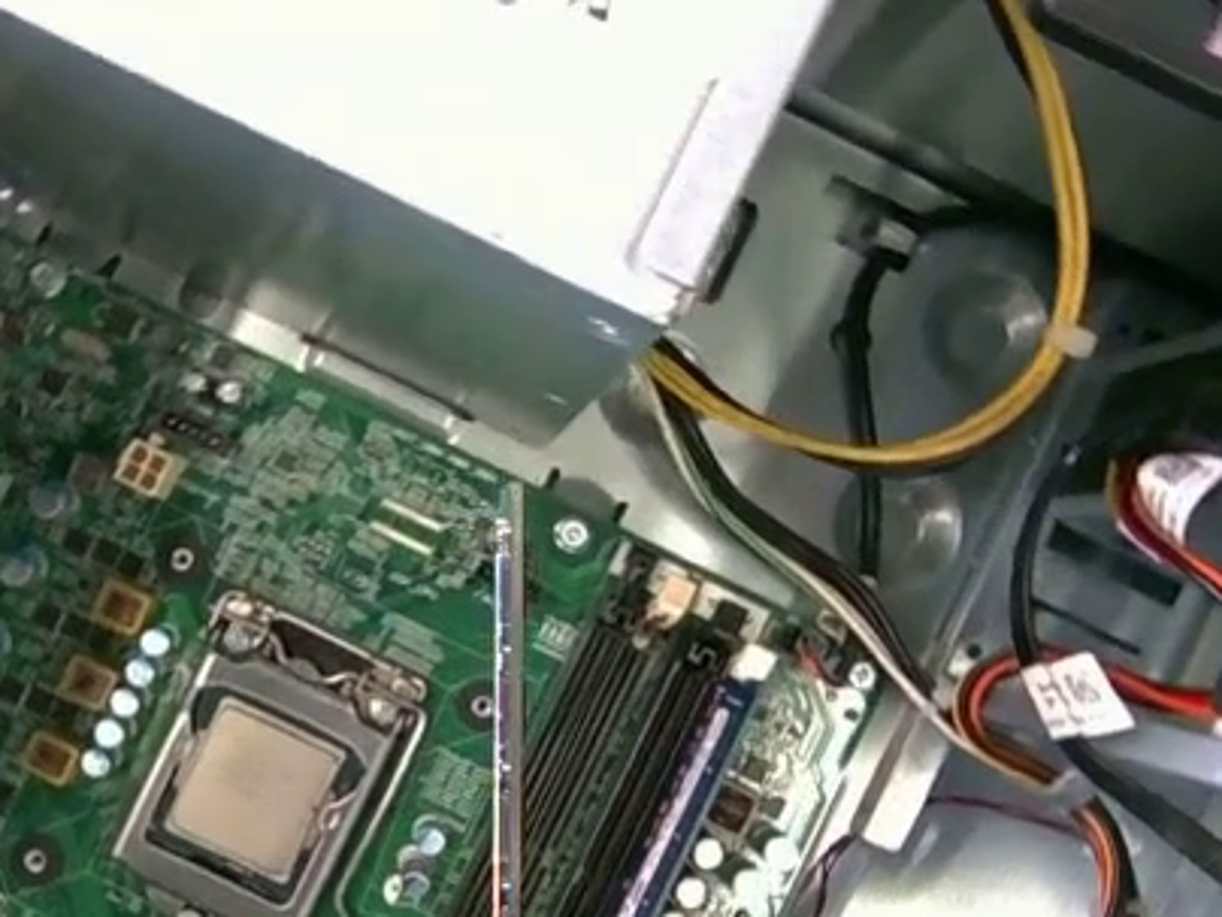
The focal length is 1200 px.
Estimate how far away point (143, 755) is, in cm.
26.8
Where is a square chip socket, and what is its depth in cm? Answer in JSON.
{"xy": [282, 758], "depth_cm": 26.4}
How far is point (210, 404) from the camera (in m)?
0.27
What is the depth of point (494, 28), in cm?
13.1
